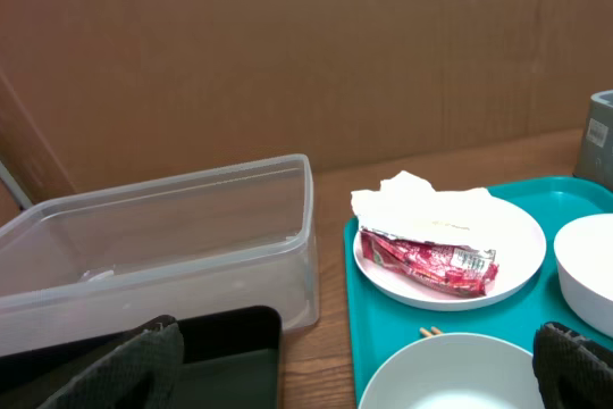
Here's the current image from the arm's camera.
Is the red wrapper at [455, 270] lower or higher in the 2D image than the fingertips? higher
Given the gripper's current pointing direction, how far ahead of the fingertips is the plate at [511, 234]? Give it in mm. 259 mm
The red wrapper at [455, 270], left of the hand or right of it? right
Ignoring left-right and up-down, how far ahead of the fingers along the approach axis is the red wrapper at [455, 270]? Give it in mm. 197 mm
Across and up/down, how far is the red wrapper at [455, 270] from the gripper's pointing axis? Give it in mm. right: 85 mm, down: 123 mm
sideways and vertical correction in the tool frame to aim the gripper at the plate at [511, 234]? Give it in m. right: 0.16 m, down: 0.12 m
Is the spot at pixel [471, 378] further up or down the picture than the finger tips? down
